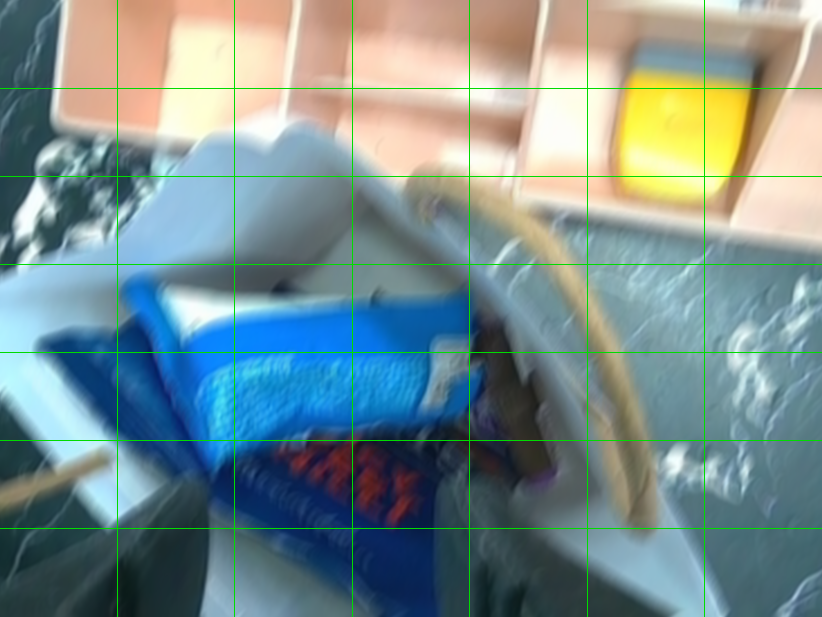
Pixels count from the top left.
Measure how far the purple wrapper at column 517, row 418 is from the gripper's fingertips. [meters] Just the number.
0.153
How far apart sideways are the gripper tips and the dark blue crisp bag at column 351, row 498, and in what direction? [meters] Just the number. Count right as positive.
0.003
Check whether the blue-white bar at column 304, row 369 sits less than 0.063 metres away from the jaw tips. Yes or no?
no
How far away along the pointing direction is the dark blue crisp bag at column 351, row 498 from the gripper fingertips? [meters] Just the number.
0.059
